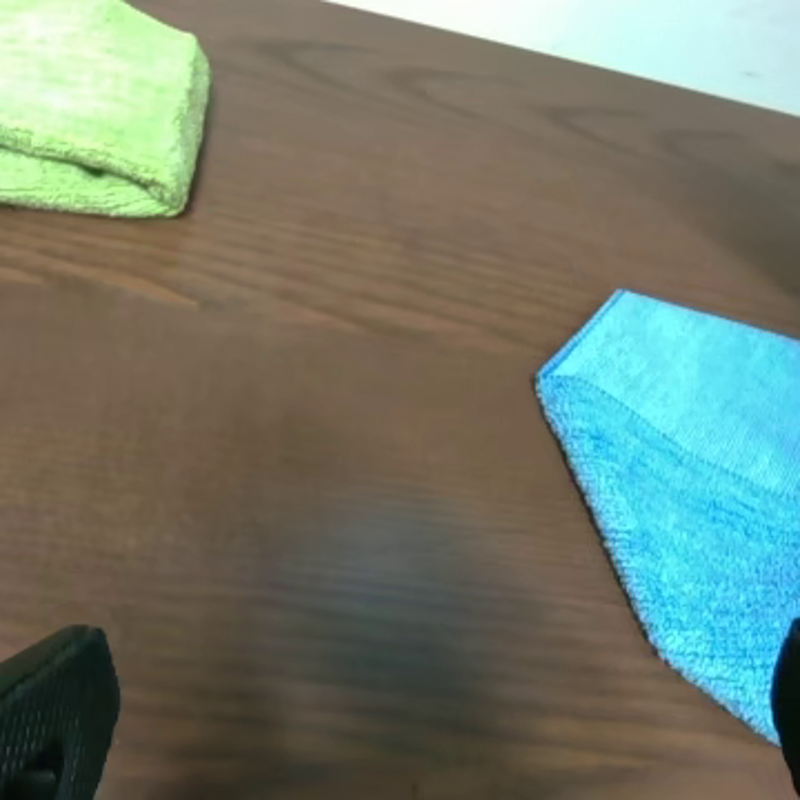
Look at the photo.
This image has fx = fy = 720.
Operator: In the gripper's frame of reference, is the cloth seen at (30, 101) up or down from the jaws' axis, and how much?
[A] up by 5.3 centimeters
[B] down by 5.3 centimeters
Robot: [A] up by 5.3 centimeters
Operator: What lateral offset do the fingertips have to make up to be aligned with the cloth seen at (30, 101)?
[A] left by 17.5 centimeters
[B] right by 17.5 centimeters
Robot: [A] left by 17.5 centimeters
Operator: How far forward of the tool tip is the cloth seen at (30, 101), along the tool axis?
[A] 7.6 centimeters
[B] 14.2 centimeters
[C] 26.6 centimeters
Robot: [C] 26.6 centimeters
